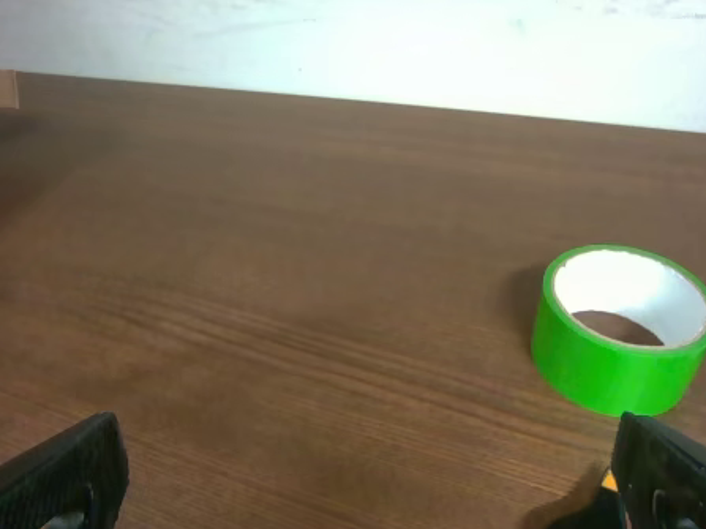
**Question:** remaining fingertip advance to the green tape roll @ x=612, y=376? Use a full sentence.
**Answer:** The fingertips would draw even with the green tape roll after a forward move of 13.7 centimeters.

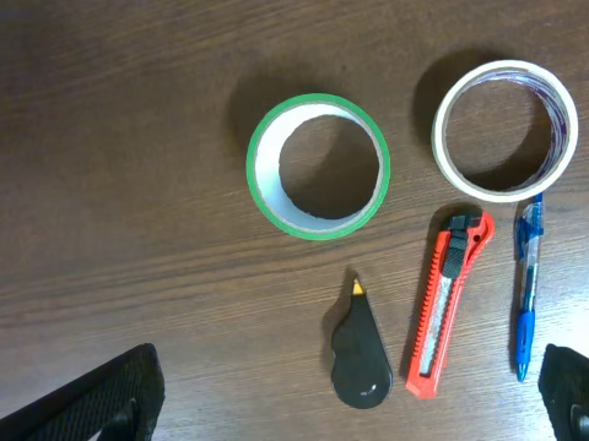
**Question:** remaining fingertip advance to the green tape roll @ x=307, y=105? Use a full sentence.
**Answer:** The fingertips would draw even with the green tape roll after a forward move of 17.8 centimeters.

